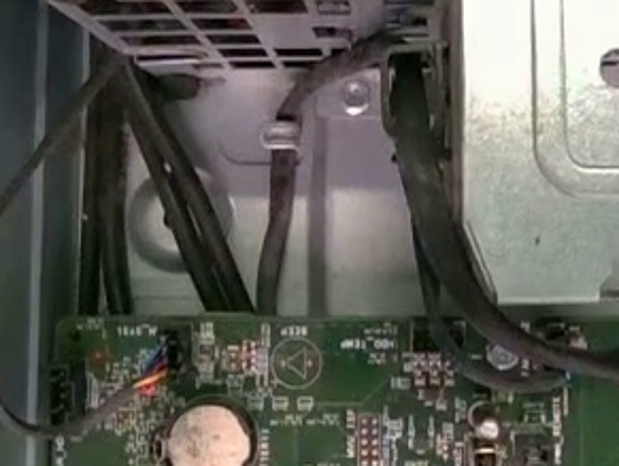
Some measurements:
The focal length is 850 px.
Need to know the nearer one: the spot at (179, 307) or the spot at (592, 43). The spot at (592, 43).
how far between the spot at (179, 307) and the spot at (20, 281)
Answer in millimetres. 44 millimetres.
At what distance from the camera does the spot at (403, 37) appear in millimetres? 163 millimetres.
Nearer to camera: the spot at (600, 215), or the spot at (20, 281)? The spot at (600, 215).
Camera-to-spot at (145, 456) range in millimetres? 214 millimetres.
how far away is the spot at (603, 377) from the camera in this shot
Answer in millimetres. 203 millimetres.
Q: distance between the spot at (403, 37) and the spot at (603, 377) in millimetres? 99 millimetres.
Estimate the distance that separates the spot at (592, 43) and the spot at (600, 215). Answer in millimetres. 26 millimetres.
